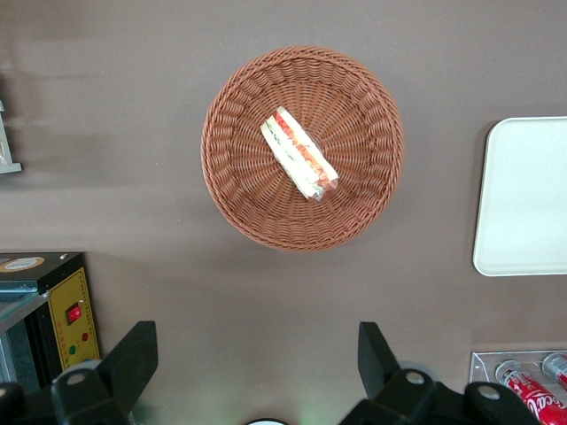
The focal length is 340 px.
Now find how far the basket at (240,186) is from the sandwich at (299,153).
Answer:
0.134 m
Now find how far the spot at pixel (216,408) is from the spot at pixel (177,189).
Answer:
0.441 m
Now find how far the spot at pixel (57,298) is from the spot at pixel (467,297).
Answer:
0.677 m
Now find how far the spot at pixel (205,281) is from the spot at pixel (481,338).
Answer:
0.520 m
